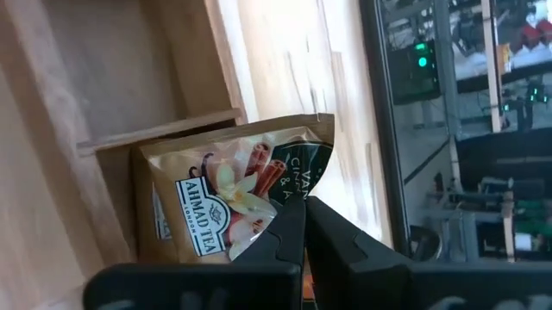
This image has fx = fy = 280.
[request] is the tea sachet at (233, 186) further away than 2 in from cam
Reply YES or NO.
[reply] YES
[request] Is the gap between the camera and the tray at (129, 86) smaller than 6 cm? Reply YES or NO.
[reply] NO
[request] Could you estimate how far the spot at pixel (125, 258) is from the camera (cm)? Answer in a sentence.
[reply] The distance from the camera to the spot at pixel (125, 258) is 9.6 cm.
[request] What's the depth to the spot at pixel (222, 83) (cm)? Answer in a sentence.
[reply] The spot at pixel (222, 83) appears at a camera distance of 13.5 cm.
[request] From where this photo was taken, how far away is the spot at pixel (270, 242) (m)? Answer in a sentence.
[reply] In camera coordinates, the spot at pixel (270, 242) has a depth of 0.069 m.
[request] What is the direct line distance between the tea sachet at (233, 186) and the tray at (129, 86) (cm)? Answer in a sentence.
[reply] Between the tea sachet at (233, 186) and the tray at (129, 86), the distance is 8.0 cm.
